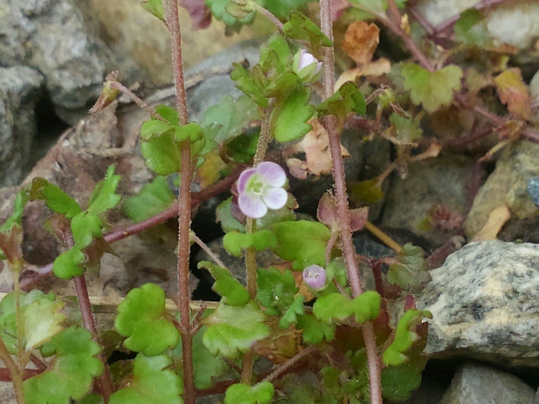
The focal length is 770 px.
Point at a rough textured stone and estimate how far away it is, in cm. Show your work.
Pixel: (487, 387)
Endpoints: (451, 384), (533, 390)
Size in the image = sqrt((533 - 451)**2 + (390 - 384)**2) = 82 px
Real size ~ 1.0 cm
Distance from the camera = focal length * real size / size in the image = 770 * 1.0 / 82 = 9.4 cm
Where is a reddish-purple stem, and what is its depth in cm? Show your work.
Pixel: (143, 225)
Endpoints: (20, 285), (243, 168)
Size in the image = sqrt((243 - 20)**2 + (285 - 168)**2) = 252 px
Real size ~ 3.4 cm
Distance from the camera = focal length * real size / size in the image = 770 * 3.4 / 252 = 10.4 cm
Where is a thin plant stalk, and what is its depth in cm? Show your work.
Pixel: (250, 229)
Endpoints: (243, 382), (265, 110)
Size in the image = sqrt((265 - 243)**2 + (382 - 110)**2) = 273 px
Real size ~ 3.1 cm
Distance from the camera = focal length * real size / size in the image = 770 * 3.1 / 273 = 8.7 cm
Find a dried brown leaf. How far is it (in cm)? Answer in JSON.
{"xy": [312, 153], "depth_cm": 11.1}
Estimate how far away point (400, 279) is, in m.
0.098
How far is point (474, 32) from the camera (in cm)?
12.5
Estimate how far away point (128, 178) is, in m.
0.119
